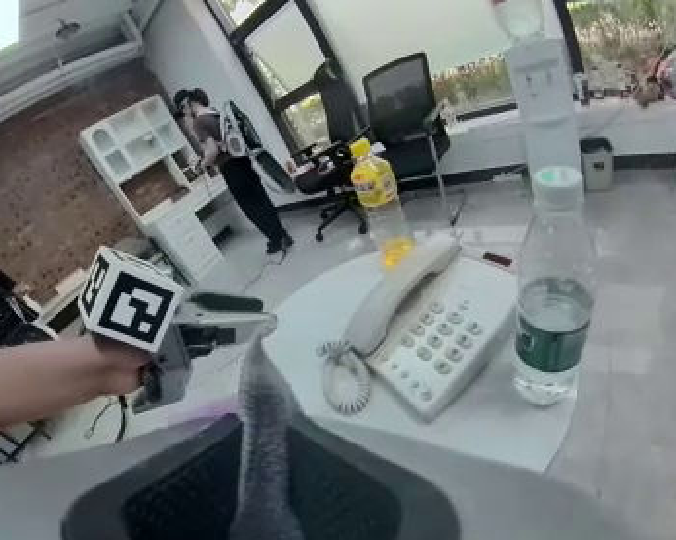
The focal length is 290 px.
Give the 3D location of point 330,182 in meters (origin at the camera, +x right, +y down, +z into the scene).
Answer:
(-0.045, -0.657, 2.179)

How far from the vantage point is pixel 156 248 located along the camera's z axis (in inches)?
107.16

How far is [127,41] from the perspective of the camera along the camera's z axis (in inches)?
90.76

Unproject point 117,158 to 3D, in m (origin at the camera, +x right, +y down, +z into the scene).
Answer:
(-2.205, -1.181, 2.362)

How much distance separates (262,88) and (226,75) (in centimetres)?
39.8

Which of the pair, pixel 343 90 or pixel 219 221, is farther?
pixel 219 221

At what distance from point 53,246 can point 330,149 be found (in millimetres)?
2828

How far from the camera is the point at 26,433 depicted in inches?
56.85

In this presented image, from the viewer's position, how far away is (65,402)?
0.187 meters

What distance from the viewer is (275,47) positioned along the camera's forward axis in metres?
2.406

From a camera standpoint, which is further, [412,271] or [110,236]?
[110,236]

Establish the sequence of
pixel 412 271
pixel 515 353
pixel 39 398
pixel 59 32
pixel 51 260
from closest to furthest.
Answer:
pixel 39 398
pixel 515 353
pixel 412 271
pixel 59 32
pixel 51 260

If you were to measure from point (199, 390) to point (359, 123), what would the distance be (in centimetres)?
239.4

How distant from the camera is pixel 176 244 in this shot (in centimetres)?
259.7

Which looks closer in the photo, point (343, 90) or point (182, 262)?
point (343, 90)

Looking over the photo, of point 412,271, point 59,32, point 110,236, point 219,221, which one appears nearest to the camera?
point 412,271

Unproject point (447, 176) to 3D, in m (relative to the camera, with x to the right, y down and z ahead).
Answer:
(0.850, -0.704, 2.229)

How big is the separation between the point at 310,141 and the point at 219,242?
166.9 cm

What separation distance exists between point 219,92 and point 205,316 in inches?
127.42

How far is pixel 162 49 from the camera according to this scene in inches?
97.06

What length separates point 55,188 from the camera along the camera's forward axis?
80.47 inches

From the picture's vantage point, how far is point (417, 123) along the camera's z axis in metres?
1.768

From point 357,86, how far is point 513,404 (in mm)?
2753
